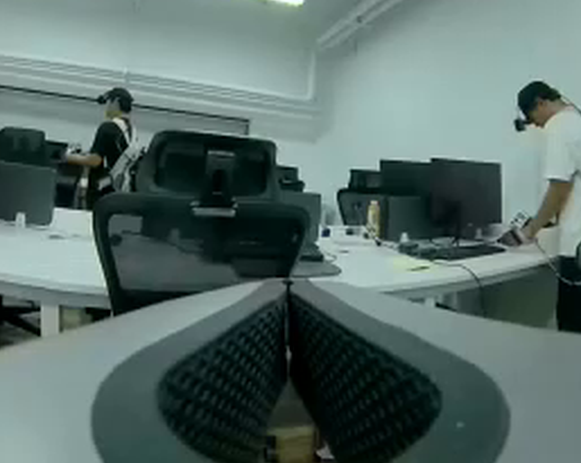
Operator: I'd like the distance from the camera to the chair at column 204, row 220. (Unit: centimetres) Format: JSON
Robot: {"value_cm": 76.4}
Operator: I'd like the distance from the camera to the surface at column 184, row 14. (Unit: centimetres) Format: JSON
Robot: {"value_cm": 358.0}
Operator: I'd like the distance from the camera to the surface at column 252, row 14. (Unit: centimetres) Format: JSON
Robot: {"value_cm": 383.2}
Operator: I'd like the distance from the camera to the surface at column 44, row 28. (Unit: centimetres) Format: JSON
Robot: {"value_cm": 309.5}
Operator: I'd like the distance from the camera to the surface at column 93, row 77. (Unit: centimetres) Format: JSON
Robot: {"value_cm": 348.5}
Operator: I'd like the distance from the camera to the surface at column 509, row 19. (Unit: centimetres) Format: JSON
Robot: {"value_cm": 191.2}
